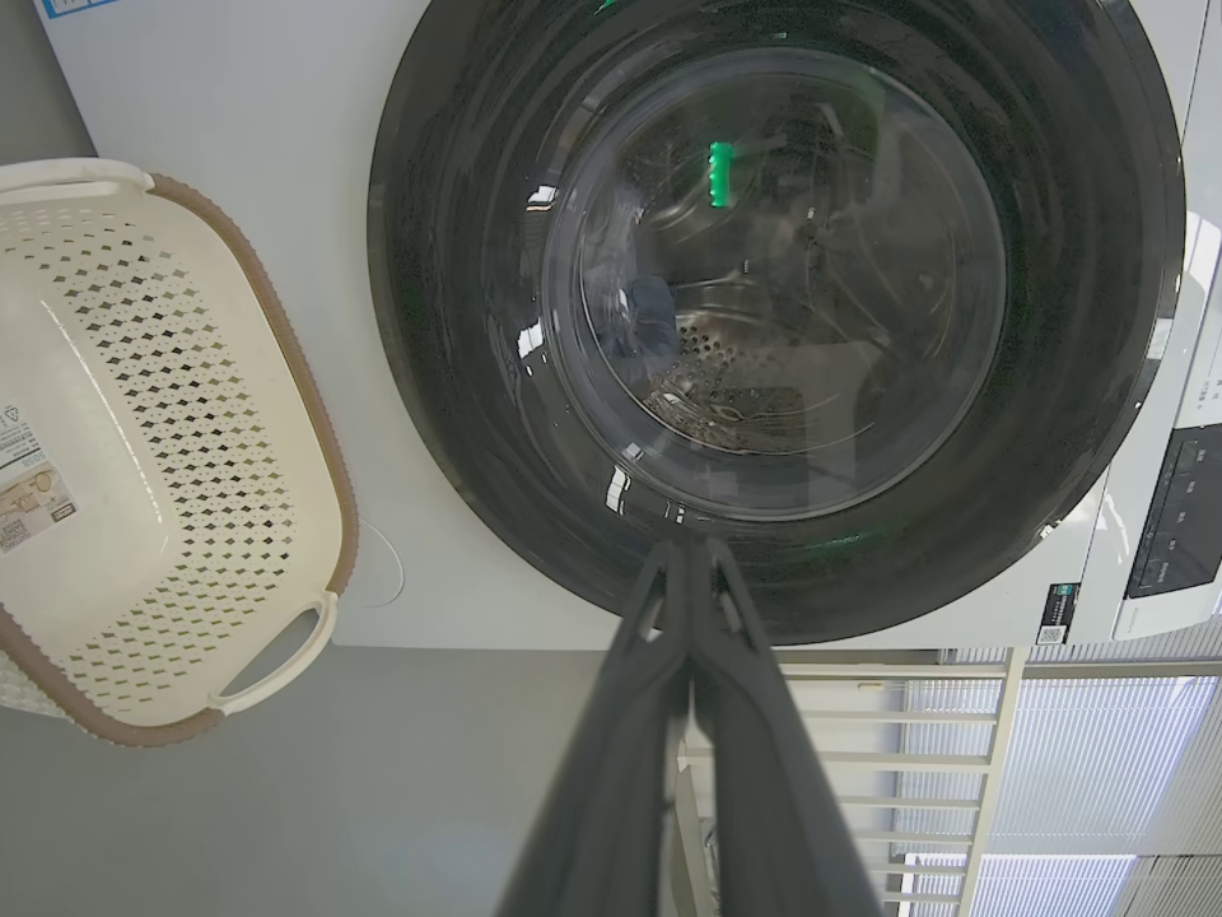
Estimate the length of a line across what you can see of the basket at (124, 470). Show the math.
Actual size ≈ 29.1 cm
Edge pixels: (124, 164), (124, 743)
Apparent size = 743 − 164 = 579 px
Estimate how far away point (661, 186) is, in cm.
39.8
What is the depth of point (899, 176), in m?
0.37
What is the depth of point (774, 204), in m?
0.40
